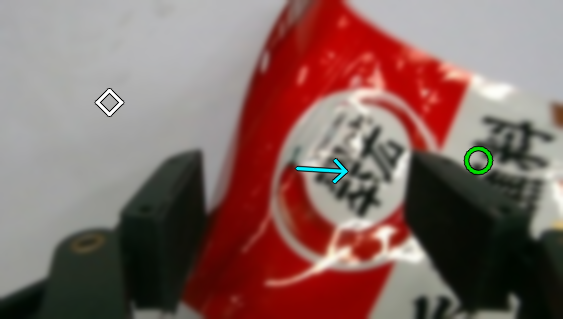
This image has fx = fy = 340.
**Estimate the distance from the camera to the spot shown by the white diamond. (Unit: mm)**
156

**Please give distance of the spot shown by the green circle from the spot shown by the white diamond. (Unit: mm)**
165

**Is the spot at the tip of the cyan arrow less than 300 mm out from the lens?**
Yes.

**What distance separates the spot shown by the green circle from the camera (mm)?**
141

